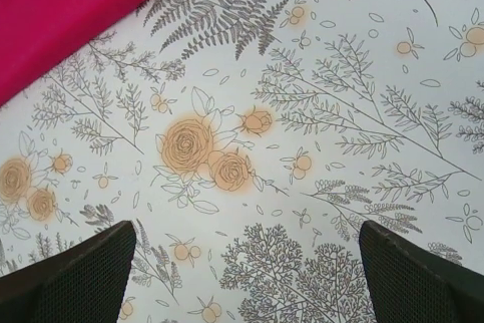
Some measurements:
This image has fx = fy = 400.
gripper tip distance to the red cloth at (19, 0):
14.2 inches.
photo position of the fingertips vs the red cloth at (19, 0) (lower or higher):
Lower.
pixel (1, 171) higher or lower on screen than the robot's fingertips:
Higher.
